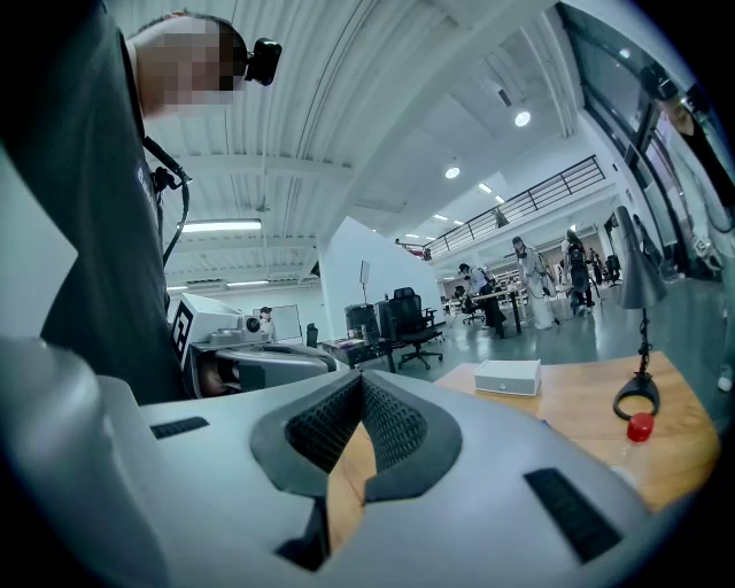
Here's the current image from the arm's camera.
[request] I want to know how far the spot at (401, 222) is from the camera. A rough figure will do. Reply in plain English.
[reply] The camera is 462 centimeters from the spot at (401, 222).
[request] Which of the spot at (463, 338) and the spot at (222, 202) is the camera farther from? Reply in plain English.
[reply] I'd go with the spot at (463, 338).
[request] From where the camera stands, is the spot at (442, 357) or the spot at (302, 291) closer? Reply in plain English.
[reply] It looks like the spot at (442, 357) is nearer.
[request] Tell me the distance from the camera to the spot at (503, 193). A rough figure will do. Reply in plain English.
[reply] About 417 centimeters from the camera.
